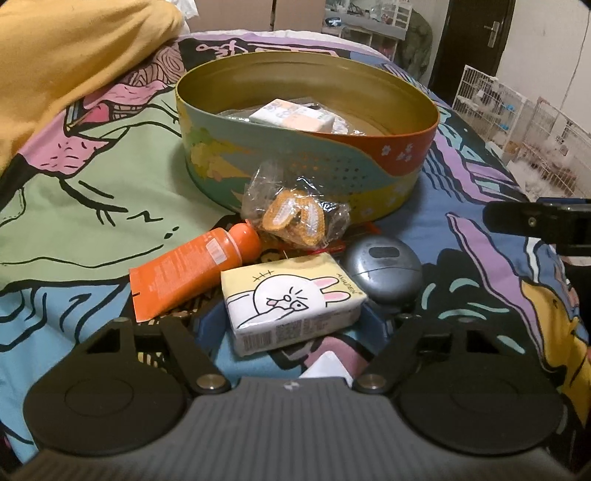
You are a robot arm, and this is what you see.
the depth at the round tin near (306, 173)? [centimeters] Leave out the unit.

18.1

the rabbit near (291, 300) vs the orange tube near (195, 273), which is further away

orange tube

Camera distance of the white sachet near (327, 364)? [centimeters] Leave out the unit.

13.9

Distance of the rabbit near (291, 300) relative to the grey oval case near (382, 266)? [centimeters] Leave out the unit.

7.1

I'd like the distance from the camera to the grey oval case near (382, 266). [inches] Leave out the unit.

6.8

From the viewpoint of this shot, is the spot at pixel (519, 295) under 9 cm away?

no

